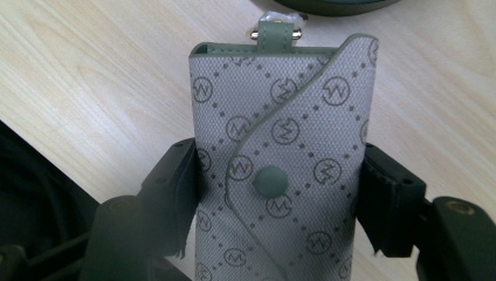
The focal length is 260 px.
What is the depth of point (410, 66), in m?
0.147
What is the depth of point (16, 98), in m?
0.173
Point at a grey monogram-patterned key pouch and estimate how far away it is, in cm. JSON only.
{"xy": [281, 95], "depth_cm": 7.2}
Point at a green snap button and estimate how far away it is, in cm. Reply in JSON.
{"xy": [270, 178], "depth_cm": 7.4}
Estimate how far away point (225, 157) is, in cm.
7.8
